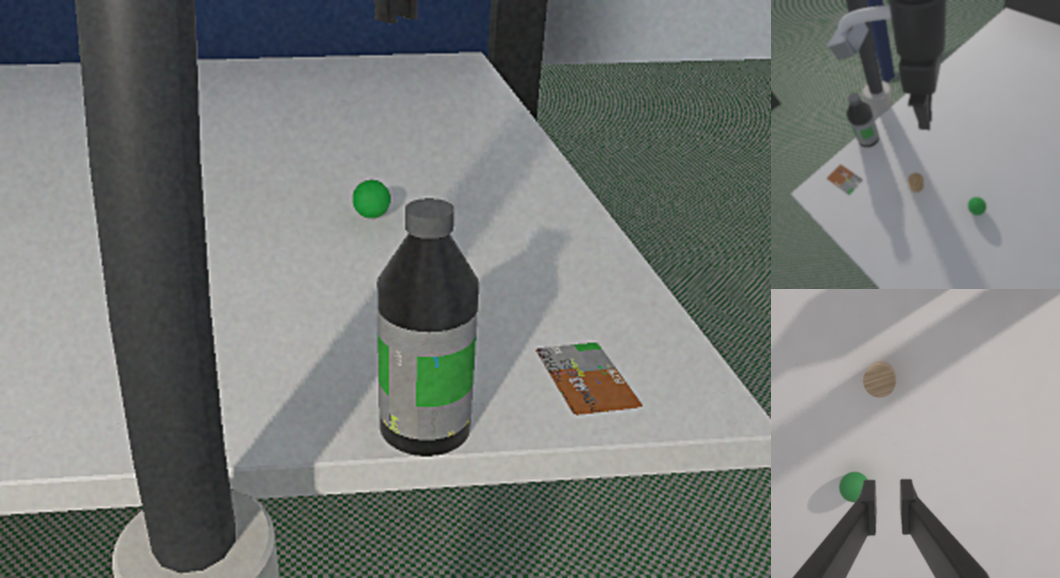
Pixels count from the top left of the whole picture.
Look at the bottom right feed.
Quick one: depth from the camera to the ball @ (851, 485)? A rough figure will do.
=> ~39 centimetres
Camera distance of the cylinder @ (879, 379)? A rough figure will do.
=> ~35 centimetres
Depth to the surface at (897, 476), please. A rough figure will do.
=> ~43 centimetres
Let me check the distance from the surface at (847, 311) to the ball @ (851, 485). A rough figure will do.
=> ~22 centimetres
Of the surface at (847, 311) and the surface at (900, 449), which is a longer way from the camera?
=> the surface at (900, 449)
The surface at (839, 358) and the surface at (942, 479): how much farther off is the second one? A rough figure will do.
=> ~7 centimetres
